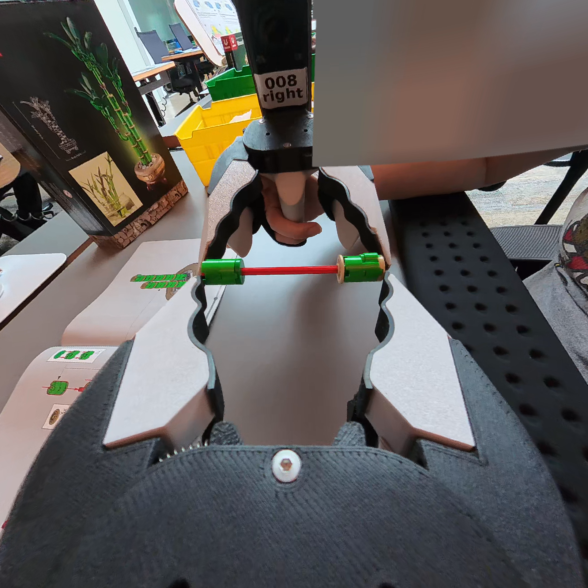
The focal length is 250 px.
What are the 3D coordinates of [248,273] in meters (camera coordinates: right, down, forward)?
(-0.027, -0.012, 0.147)

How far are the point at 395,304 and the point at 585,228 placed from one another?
0.833 ft

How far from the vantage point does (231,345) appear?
9.89 inches

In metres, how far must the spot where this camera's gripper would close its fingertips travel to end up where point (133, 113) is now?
0.43

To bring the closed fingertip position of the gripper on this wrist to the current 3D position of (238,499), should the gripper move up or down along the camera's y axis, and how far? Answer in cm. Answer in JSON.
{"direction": "down", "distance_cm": 5.2}

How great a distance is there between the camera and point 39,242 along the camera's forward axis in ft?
1.51

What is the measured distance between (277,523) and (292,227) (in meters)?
0.22

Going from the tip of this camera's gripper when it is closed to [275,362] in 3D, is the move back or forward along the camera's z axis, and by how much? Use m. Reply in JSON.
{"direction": "forward", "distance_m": 0.080}

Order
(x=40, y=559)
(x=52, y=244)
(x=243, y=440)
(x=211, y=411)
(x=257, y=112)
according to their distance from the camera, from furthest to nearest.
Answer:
(x=257, y=112) > (x=52, y=244) > (x=243, y=440) > (x=211, y=411) > (x=40, y=559)

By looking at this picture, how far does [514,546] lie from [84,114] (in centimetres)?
50.8

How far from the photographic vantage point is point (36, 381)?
242mm

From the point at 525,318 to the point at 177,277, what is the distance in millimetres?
374

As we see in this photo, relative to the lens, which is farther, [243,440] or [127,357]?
[243,440]

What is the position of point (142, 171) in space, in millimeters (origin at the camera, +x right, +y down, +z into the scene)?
(-252, -203, 410)

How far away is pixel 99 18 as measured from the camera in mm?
328

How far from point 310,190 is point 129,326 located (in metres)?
0.25

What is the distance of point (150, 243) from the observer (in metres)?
0.40

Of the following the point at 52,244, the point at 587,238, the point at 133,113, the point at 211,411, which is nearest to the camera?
the point at 211,411

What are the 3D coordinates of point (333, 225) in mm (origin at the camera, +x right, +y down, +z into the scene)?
(58, -101, 363)

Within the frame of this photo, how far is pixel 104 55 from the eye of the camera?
33.8cm

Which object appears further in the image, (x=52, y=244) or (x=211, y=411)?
(x=52, y=244)

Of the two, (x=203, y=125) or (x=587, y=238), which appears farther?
(x=203, y=125)

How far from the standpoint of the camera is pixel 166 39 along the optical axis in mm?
4977

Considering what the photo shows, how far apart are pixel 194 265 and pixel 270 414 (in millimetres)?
234

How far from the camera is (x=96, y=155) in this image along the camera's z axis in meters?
0.35

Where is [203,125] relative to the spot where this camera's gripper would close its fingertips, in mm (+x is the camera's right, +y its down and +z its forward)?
(-209, -375, 416)

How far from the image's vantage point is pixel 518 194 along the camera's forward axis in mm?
1496
